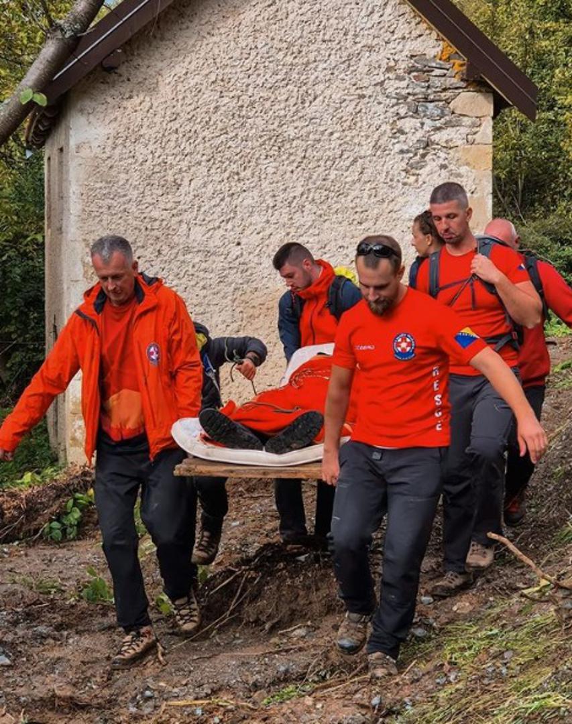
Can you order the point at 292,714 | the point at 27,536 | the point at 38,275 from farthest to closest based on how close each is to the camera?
1. the point at 38,275
2. the point at 27,536
3. the point at 292,714

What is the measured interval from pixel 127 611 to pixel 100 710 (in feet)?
1.86

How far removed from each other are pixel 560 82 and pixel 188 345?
1972 cm

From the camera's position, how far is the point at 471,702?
3.76 m

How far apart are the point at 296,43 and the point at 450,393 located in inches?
218

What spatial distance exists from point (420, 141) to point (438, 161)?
10.6 inches

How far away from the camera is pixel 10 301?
45.1 feet

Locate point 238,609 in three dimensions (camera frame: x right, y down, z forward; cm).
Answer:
(-28, 145, 578)

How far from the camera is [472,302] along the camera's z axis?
5211 millimetres

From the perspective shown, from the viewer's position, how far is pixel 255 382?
9930 millimetres

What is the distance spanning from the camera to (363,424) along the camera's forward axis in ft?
14.4

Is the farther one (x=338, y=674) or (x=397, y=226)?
(x=397, y=226)

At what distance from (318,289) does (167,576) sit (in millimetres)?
1923

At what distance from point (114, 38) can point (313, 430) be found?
574 centimetres

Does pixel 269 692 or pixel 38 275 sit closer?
pixel 269 692

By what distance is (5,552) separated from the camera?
25.9ft

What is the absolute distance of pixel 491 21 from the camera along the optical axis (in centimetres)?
2656

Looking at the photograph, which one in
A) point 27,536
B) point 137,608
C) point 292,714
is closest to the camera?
point 292,714

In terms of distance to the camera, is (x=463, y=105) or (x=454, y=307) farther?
(x=463, y=105)

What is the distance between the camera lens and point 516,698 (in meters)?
3.63

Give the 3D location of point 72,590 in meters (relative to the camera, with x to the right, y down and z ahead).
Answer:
(-1.43, 1.53, 6.60)

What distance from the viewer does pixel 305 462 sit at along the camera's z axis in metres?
4.83

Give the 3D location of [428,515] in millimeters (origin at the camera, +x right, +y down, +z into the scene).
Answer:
(611, 659, 4230)
